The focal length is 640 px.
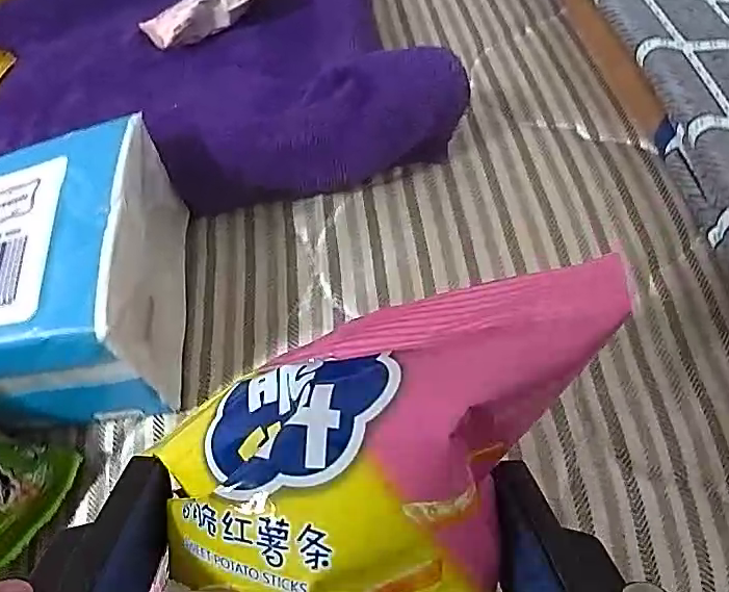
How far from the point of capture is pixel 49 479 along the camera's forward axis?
0.19 meters

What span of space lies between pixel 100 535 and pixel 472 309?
6.5 centimetres

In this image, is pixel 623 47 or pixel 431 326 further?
pixel 623 47

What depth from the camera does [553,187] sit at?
232 millimetres

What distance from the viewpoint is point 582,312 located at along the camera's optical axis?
9.2 centimetres

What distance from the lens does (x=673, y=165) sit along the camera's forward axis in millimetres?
220

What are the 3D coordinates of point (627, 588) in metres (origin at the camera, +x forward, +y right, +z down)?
(0.073, 0.035, 0.038)

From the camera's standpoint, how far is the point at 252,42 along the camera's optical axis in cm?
30.7

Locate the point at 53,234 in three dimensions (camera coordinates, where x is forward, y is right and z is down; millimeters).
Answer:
(176, -93, -19)

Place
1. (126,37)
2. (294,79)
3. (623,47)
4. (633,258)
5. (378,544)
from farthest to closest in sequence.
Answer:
(126,37) > (294,79) > (623,47) > (633,258) > (378,544)

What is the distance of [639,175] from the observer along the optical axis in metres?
0.23

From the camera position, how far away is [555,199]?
0.23 m

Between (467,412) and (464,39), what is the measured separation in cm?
25.1

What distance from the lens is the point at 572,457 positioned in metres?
0.18

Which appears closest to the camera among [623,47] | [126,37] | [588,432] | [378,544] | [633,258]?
[378,544]

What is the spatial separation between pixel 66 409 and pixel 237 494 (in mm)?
131

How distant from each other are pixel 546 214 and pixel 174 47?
22.0 cm

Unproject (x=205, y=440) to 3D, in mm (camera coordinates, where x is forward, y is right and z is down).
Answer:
(97, -25, 23)

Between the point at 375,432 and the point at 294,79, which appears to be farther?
the point at 294,79

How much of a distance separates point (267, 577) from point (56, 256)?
0.413ft

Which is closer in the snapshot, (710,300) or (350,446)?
(350,446)

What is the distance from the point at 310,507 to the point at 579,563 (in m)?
0.04

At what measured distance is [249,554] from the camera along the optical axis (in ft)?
0.28
